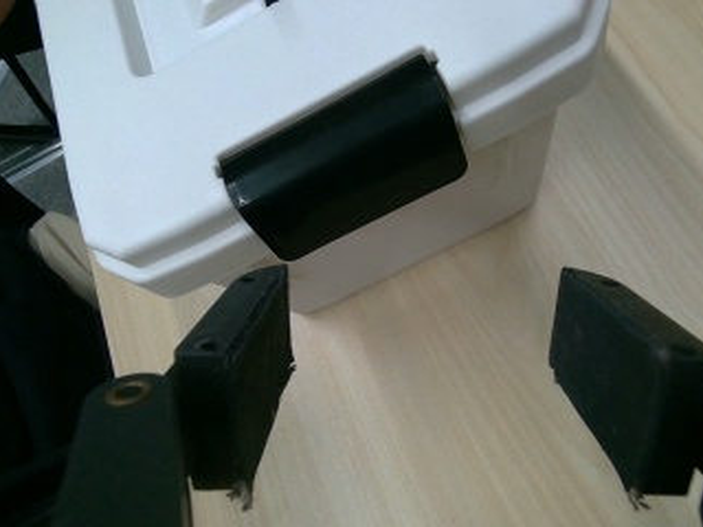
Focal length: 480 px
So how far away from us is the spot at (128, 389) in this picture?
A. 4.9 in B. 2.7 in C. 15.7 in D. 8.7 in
B

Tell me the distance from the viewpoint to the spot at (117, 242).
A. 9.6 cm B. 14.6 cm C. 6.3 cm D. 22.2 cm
B

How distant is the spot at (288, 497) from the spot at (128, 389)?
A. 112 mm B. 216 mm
B

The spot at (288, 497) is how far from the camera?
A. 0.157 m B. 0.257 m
B

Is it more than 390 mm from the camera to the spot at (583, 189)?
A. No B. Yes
A

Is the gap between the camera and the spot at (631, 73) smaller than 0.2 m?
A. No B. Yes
A

